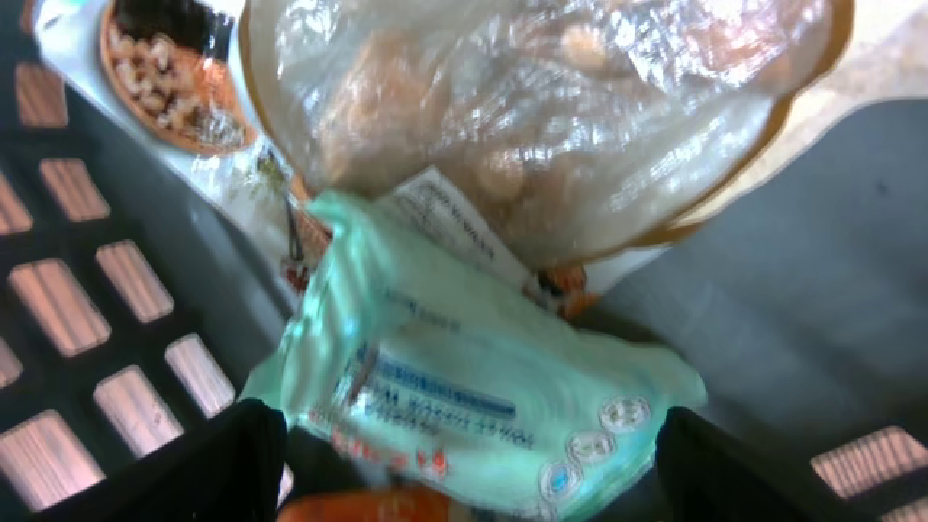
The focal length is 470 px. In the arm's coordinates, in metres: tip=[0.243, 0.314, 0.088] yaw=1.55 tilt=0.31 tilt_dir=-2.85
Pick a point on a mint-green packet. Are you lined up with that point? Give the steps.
Mint-green packet: at (464, 383)
Going straight down, the gripper lands at: (467, 397)
Gap right in the image ≈ -0.001 m
Gap up in the image ≈ 0.003 m
Image right, in the arm's axes = (cos(yaw), sin(yaw)) = (cos(1.55), sin(1.55)) = (0.021, 1.000)
Image up, in the arm's axes = (-sin(yaw), cos(yaw)) = (-1.000, 0.021)
Move = gap right * image right + gap up * image up = -0.001 * (0.021, 1.000) + 0.003 * (-1.000, 0.021) = (-0.003, -0.001) m
New position = tip + move = (0.243, 0.314) + (-0.003, -0.001) = (0.240, 0.313) m
Length of the move = sqrt((-0.003)^2 + (-0.001)^2) = 0.003 m
Lined up (within 0.02 m)? 0.003 < 0.02, so yes
